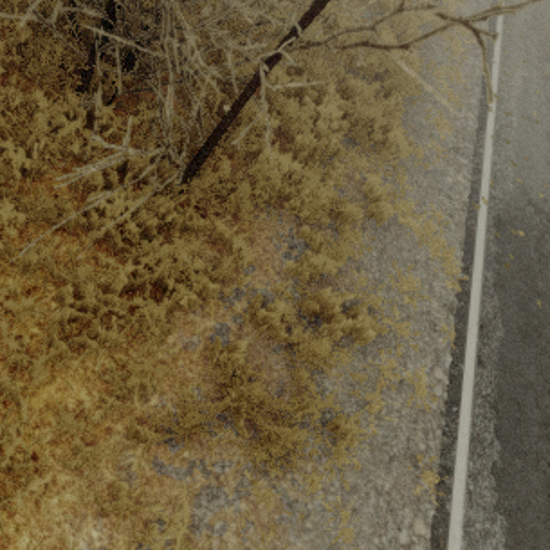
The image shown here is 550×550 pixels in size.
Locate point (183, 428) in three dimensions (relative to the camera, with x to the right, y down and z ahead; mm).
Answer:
(-856, 1423, 5599)

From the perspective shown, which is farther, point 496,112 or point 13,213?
point 496,112

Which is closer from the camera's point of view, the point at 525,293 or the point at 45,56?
the point at 45,56

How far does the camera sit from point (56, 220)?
19.6 ft

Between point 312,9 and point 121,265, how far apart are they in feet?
9.83

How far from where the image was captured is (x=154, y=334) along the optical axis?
608 cm

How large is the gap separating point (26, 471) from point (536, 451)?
6409mm

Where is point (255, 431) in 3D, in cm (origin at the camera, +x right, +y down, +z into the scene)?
(-19, 161, 617)

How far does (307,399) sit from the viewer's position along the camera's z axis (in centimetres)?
616

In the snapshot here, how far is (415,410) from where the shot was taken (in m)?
7.43

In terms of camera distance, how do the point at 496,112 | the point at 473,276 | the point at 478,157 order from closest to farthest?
the point at 473,276 → the point at 478,157 → the point at 496,112

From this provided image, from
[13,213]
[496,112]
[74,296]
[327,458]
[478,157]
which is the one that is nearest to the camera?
[13,213]

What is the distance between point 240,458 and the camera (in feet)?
19.6

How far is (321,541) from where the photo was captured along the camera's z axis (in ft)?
19.9

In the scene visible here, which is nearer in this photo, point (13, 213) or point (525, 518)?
point (13, 213)

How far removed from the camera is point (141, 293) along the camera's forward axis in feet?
20.8

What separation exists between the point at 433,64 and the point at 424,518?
859 cm

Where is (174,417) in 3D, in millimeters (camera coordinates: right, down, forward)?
(-983, 1380, 5844)

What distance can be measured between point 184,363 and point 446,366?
381 cm

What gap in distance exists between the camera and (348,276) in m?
7.77

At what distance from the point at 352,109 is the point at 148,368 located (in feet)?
18.3

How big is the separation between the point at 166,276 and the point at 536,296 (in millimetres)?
6434

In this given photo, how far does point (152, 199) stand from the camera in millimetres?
6402
